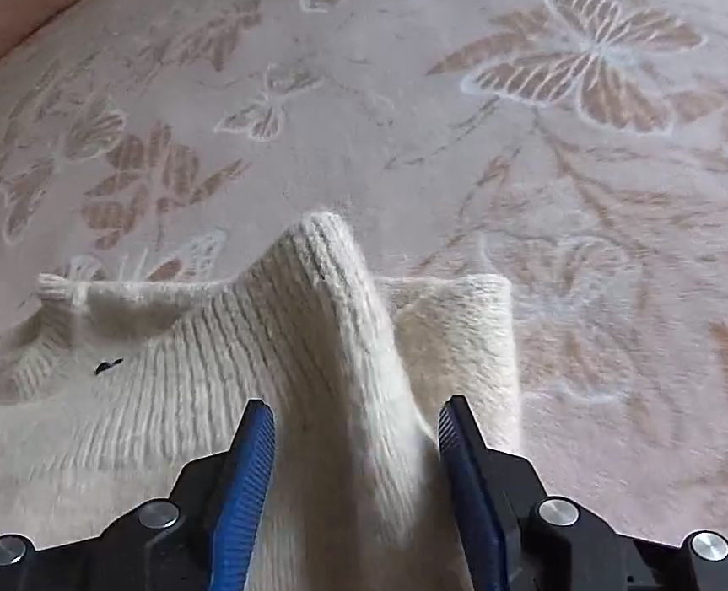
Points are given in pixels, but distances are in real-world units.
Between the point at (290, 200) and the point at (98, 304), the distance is 11.0 centimeters.
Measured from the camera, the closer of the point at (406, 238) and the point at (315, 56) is the point at (406, 238).
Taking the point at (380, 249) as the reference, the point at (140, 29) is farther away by 24.5 centimeters.
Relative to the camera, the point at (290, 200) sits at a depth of 25.4 centimeters.
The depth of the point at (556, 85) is 24.1 centimeters.
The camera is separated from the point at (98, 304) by 23.3 centimeters.
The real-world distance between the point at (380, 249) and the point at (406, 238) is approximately 1.2 centimeters.
